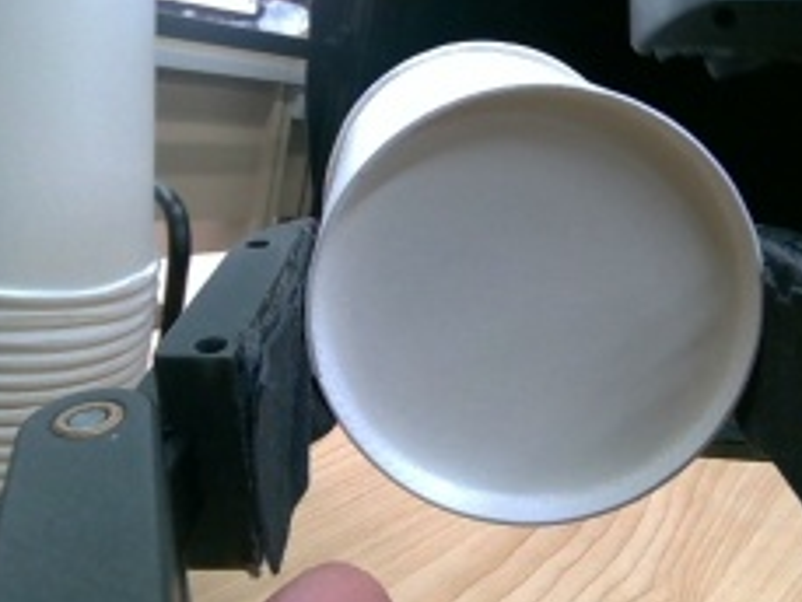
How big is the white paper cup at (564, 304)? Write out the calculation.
Actual size ≈ 5.6 cm
Endpoints: (309, 304), (758, 304)
Apparent size = 758 − 309 = 449 px
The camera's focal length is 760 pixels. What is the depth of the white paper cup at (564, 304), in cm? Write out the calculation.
Distance = focal length × actual size ÷ apparent size = 760 × 5.6 ÷ 449 = 9.5 cm
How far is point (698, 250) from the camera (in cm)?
9.5
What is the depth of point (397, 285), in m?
0.095
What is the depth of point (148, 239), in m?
0.226
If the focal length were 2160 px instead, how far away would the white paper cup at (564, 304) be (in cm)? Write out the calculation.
Distance = focal length × actual size ÷ apparent size = 2160 × 5.6 ÷ 449 = 26.9 cm
